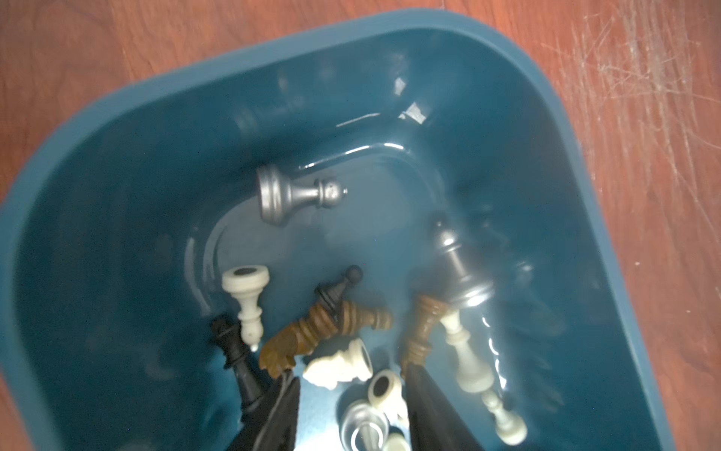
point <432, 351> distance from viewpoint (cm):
14.0
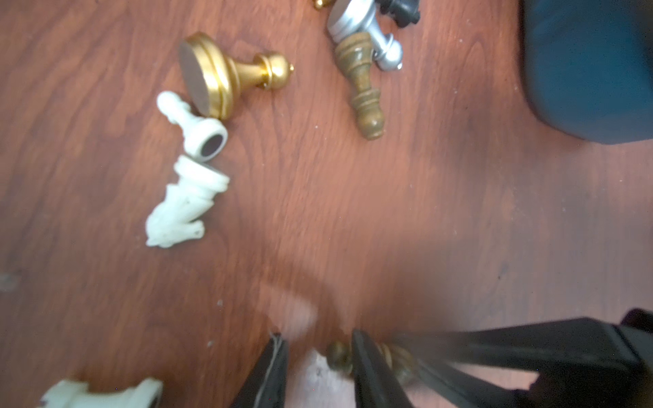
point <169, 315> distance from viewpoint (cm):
8.2
